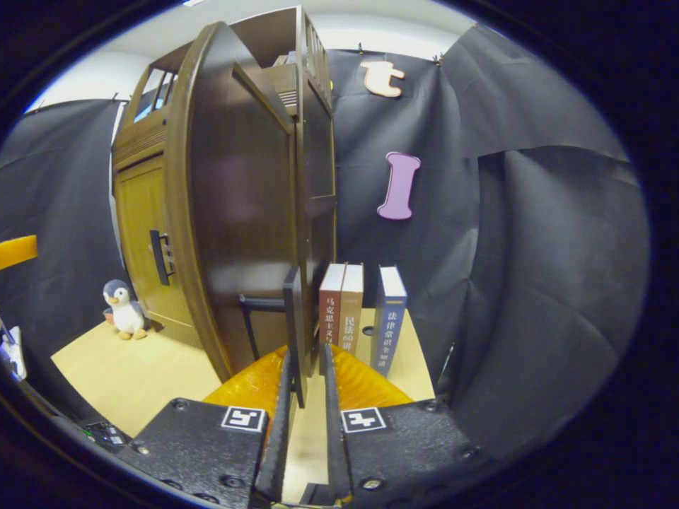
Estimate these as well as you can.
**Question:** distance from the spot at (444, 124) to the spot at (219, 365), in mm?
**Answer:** 1134 millimetres

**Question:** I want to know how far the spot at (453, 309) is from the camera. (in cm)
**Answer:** 96.5 centimetres

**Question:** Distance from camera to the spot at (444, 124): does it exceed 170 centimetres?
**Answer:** no

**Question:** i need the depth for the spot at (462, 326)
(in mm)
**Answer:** 896 millimetres

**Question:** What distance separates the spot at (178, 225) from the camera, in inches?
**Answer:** 3.0 inches

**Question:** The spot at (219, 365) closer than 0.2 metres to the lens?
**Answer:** yes

